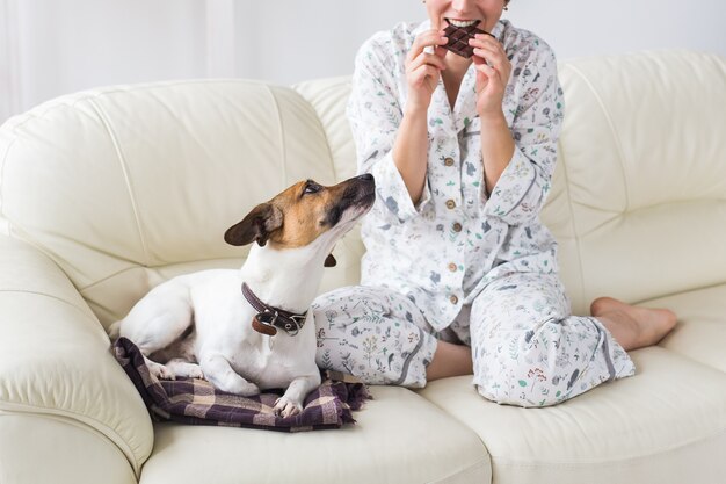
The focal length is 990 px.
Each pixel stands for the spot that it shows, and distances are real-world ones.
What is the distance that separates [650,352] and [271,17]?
5.25 ft

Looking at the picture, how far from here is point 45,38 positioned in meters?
2.73

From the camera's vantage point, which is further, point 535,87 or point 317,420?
point 535,87

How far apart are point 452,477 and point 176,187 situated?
3.23ft

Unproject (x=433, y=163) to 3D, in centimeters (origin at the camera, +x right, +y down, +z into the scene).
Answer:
(16, -18, 221)

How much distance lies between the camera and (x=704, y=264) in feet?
8.96

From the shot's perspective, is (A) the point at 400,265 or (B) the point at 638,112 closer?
(A) the point at 400,265

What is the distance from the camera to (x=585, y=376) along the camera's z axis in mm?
1995

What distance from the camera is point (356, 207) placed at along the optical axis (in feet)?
5.95

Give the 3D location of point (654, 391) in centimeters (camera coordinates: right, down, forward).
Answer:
(59, 30, 201)

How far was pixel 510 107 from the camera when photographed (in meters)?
2.24

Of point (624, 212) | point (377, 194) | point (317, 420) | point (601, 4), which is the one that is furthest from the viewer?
point (601, 4)

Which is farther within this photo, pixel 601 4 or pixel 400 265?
pixel 601 4

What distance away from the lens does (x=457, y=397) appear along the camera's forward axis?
6.64 feet

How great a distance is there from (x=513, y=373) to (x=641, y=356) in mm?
462

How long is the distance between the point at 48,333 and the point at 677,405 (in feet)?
3.96

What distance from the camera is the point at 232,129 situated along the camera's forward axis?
2.40m

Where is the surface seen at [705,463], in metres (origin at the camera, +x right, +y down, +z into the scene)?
(0.67, 0.43, 1.93)

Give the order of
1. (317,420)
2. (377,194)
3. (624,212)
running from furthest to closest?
1. (624,212)
2. (377,194)
3. (317,420)

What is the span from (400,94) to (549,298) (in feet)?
1.87

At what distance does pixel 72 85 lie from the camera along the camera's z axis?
281cm

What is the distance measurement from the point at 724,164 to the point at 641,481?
1.24m

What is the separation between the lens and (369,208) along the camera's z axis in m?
1.82
